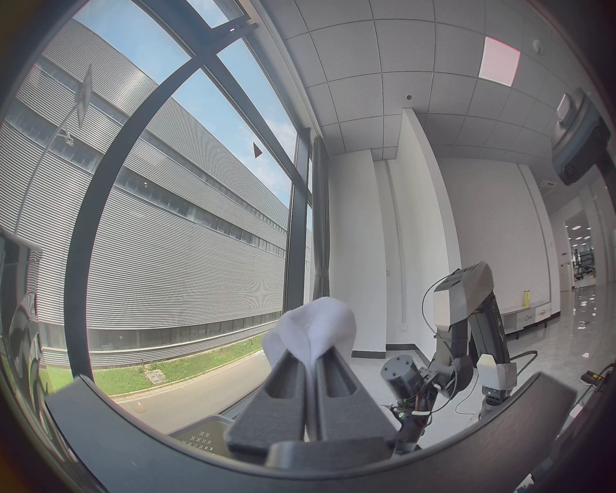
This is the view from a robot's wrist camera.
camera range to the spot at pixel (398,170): 2.11 m
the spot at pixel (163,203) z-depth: 0.55 m
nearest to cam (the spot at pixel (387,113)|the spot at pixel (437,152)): the spot at pixel (387,113)
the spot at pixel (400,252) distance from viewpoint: 1.90 m
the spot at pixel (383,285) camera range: 1.74 m
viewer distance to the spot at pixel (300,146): 1.74 m
